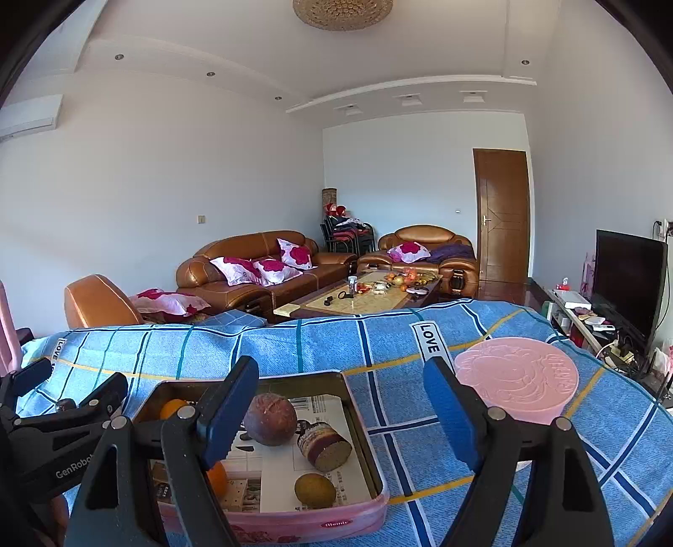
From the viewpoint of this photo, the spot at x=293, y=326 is 0.3 metres away.
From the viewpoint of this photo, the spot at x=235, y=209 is 2.8 metres away.
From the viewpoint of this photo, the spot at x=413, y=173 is 3.7 metres away.
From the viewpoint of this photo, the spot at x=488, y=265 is 3.5 metres away.
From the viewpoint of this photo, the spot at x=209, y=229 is 2.5 metres away.
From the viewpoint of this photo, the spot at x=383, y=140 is 3.8 metres away.
